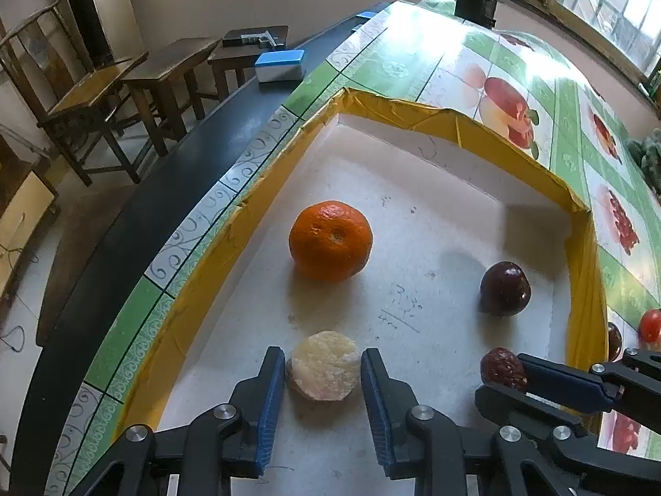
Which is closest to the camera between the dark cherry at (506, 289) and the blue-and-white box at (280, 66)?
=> Closer: the dark cherry
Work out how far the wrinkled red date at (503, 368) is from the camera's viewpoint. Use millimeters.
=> Somewhere near 111 mm.
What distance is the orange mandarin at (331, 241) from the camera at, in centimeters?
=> Looks like 11.8 cm.
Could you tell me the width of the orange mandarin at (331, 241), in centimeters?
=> Just about 3.6 cm.
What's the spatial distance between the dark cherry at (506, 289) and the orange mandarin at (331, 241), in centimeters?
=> My estimate is 9.3 cm.
